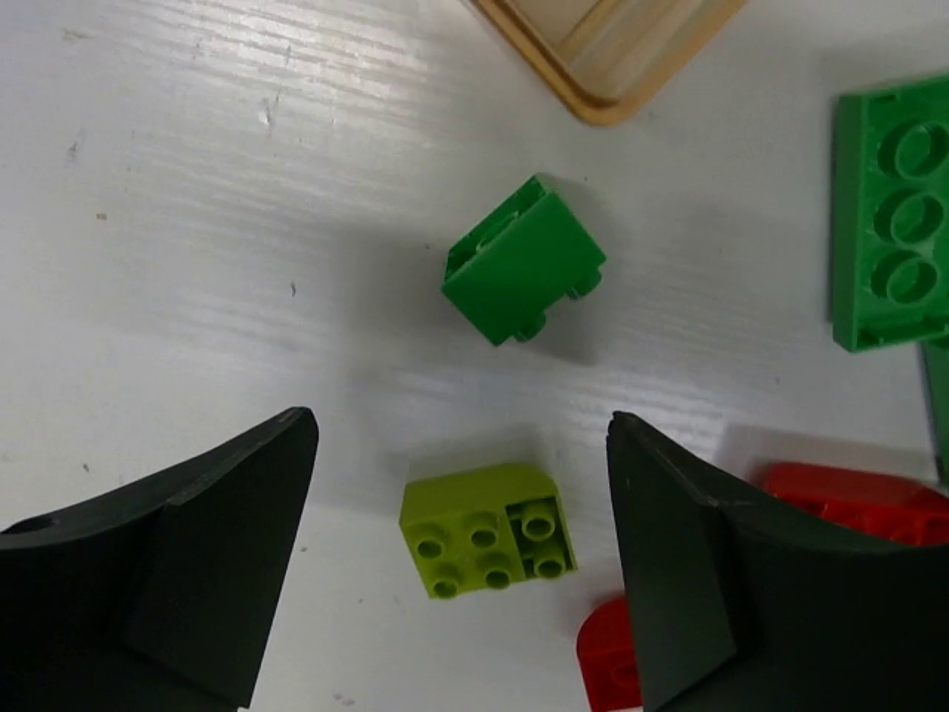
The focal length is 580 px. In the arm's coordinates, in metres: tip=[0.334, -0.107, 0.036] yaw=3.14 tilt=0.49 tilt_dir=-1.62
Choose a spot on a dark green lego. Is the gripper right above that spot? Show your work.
Dark green lego: pixel (522, 263)
Going straight down, the gripper lands at: (452, 388)
Error right in the picture ≈ 0.016 m
Error up in the picture ≈ 0.045 m
Picture right, in the arm's axes = (cos(yaw), sin(yaw)) = (cos(3.14), sin(3.14)) = (-1.000, 0.002)
Picture up, in the arm's axes = (-sin(yaw), cos(yaw)) = (-0.002, -1.000)
Move = error right × picture right + error up × picture up = 0.016 × (-1.000, 0.002) + 0.045 × (-0.002, -1.000) = (-0.016, -0.045) m
New position = tip + move = (0.334, -0.107) + (-0.016, -0.045) = (0.318, -0.152) m
Distance to move = √((-0.016)² + (-0.045)²) = 0.048 m
Lined up (within 0.02 m)? 0.048 ≥ 0.02, so no
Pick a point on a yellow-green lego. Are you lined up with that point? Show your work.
Yellow-green lego: pixel (482, 527)
Going straight down, the gripper lands at: (452, 388)
Error right in the picture ≈ 0.008 m
Error up in the picture ≈ -0.032 m
Picture right, in the arm's axes = (cos(yaw), sin(yaw)) = (cos(3.14), sin(3.14)) = (-1.000, 0.002)
Picture up, in the arm's axes = (-sin(yaw), cos(yaw)) = (-0.002, -1.000)
Move = error right × picture right + error up × picture up = 0.008 × (-1.000, 0.002) + (-0.032) × (-0.002, -1.000) = (-0.008, 0.032) m
New position = tip + move = (0.334, -0.107) + (-0.008, 0.032) = (0.326, -0.075) m
Distance to move = √((-0.008)² + 0.032²) = 0.033 m
Lined up (within 0.02 m)? 0.033 ≥ 0.02, so no
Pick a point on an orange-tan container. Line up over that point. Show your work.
Orange-tan container: pixel (608, 45)
Going straight down, the gripper lands at: (452, 388)
Error right in the picture ≈ 0.036 m
Error up in the picture ≈ 0.089 m
Picture right, in the arm's axes = (cos(yaw), sin(yaw)) = (cos(3.14), sin(3.14)) = (-1.000, 0.002)
Picture up, in the arm's axes = (-sin(yaw), cos(yaw)) = (-0.002, -1.000)
Move = error right × picture right + error up × picture up = 0.036 × (-1.000, 0.002) + 0.089 × (-0.002, -1.000) = (-0.036, -0.089) m
New position = tip + move = (0.334, -0.107) + (-0.036, -0.089) = (0.298, -0.196) m
Distance to move = √((-0.036)² + (-0.089)²) = 0.096 m
Lined up before moving (within 0.02 m)? 0.096 ≥ 0.02, so no
